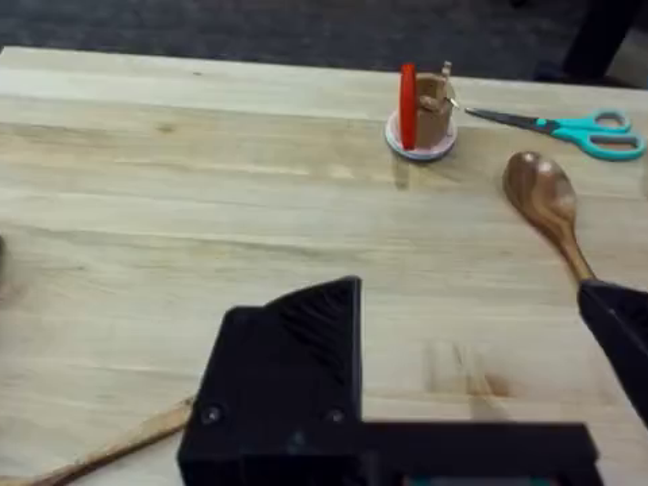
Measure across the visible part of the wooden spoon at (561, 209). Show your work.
Actual size ≈ 5.4 cm
Edge pixels: (538, 229), (576, 198)
Apparent size = √((576 − 538)² + (229 − 198)²) = 49 px
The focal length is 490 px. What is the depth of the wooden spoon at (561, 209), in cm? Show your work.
Distance = focal length × actual size ÷ apparent size = 490 × 5.4 ÷ 49 = 54.0 cm
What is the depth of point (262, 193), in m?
0.53
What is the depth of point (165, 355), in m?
0.44
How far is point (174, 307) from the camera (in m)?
0.46
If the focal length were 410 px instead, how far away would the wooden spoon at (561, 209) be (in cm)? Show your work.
Distance = focal length × actual size ÷ apparent size = 410 × 5.4 ÷ 49 = 45.2 cm
